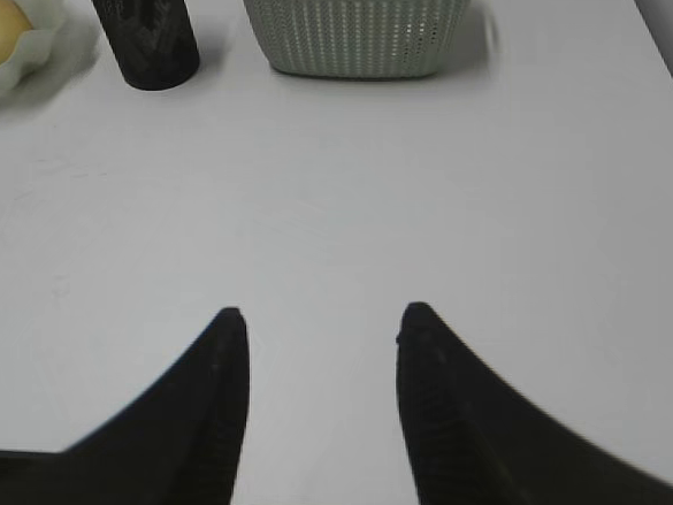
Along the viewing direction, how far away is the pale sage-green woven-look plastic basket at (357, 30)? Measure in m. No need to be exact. 0.45m
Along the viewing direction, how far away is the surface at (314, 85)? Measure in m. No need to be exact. 0.50m
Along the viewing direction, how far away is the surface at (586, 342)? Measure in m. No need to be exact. 0.34m
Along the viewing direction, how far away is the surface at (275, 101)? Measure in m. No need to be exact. 0.49m
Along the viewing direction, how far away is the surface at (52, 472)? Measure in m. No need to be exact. 0.07m
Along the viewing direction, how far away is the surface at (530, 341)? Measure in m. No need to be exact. 0.34m
